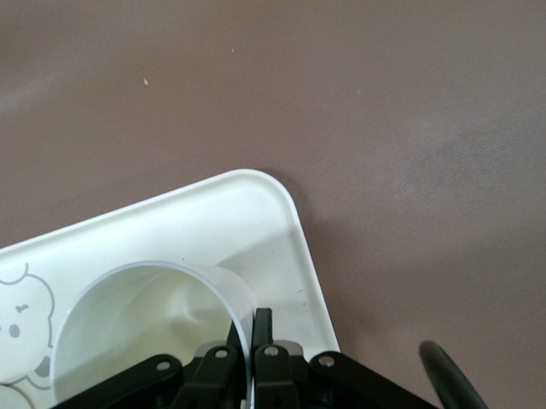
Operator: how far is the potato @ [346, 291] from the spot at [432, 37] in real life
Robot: Not in this picture.
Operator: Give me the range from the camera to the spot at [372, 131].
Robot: 0.208 m.
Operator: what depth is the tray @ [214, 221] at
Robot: 0.217 m.
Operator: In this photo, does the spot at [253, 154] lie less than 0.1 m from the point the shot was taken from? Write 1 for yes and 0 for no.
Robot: 0
